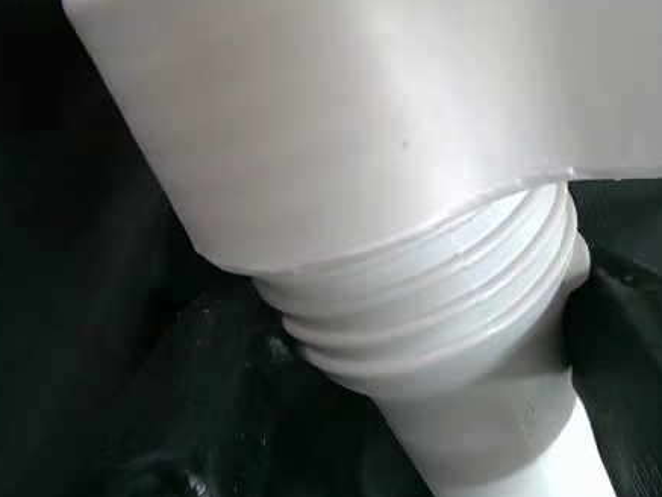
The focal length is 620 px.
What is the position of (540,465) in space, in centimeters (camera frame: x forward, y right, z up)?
(9.1, 3.1, -3.2)

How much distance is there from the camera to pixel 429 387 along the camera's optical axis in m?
0.078

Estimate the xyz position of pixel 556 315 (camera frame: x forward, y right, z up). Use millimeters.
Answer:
(79, 29, -9)

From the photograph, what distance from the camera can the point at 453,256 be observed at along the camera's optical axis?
0.066 m

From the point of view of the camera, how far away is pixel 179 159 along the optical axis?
0.217ft

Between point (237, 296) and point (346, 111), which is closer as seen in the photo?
point (346, 111)

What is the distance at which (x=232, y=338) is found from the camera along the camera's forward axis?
0.235ft

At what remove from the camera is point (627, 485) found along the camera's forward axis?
7.5 cm

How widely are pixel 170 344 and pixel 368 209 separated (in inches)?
1.13

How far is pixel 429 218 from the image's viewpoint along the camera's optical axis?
61 mm

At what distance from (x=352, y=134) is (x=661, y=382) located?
41 mm

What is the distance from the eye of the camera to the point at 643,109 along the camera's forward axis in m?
0.057

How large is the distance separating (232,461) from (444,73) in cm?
4.6

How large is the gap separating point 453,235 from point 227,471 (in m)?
0.034

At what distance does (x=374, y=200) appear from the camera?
2.36 inches

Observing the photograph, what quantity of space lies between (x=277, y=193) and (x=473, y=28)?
25 millimetres

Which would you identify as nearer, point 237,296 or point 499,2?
point 499,2

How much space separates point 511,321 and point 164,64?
4.9 centimetres

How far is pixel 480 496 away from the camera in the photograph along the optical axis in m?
0.096

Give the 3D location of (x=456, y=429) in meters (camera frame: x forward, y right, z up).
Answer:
(0.087, 0.018, -0.025)
